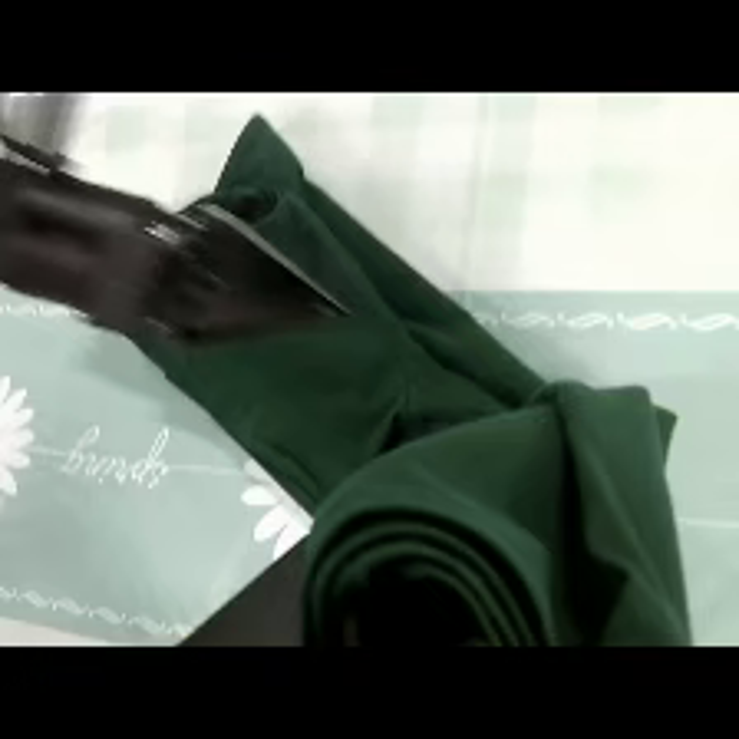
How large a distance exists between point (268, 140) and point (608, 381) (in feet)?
0.984

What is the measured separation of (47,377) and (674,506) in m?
0.465

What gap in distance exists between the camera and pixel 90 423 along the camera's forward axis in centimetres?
58.7

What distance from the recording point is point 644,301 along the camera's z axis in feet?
1.449

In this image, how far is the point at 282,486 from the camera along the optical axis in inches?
20.29

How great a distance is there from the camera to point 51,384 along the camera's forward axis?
1.995ft

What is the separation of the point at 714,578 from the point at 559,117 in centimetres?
29.4

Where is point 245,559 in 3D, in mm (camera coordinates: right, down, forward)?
(-51, 101, 517)

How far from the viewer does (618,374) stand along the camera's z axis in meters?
0.440

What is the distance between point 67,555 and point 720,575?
0.439 m

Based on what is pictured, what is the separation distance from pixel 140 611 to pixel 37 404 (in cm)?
19.2

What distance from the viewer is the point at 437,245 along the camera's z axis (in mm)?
499

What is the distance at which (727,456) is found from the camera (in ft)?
1.362

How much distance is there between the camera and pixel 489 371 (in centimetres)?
46.8

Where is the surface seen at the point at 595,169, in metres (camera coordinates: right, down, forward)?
(0.169, -0.149, 0.466)

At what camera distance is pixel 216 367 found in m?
0.531

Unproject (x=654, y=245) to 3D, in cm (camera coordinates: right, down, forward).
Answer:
(19.6, -9.7, 44.4)

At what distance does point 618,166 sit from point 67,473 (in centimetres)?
44.4
